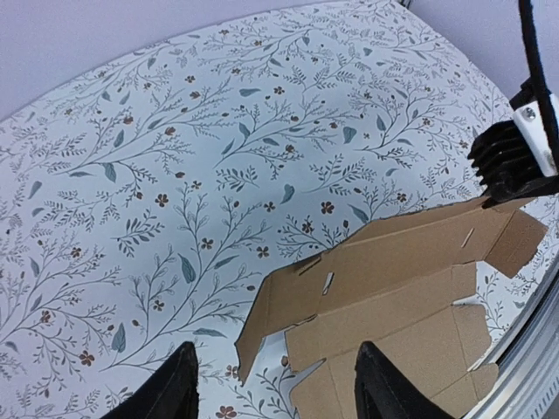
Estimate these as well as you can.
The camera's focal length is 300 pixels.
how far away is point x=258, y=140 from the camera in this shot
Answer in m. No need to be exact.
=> Approx. 0.39 m
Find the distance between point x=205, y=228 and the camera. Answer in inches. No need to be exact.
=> Approx. 13 in
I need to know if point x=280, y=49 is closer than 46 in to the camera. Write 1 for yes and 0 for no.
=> 1
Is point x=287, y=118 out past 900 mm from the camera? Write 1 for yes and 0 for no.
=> 0
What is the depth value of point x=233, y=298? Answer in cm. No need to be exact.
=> Approx. 30 cm
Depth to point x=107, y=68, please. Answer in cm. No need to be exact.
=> Approx. 44 cm
